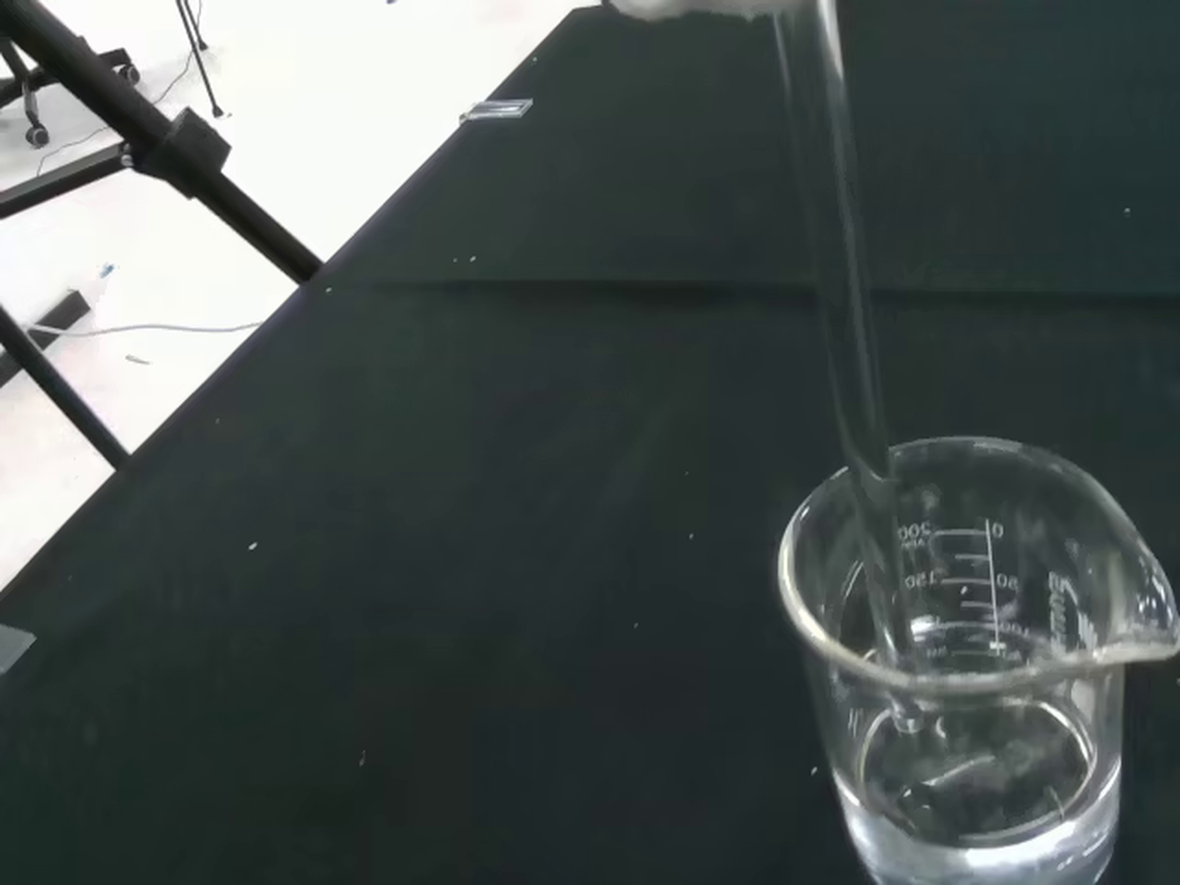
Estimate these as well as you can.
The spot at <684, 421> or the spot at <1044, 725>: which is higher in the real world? The spot at <1044, 725>
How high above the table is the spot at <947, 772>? Roughly 46 millimetres
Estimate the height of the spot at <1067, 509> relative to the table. Roughly 89 millimetres
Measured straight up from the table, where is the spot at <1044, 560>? Roughly 70 millimetres
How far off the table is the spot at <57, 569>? Roughly 0 millimetres
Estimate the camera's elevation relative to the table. Roughly 272 millimetres
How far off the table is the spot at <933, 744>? Roughly 55 millimetres
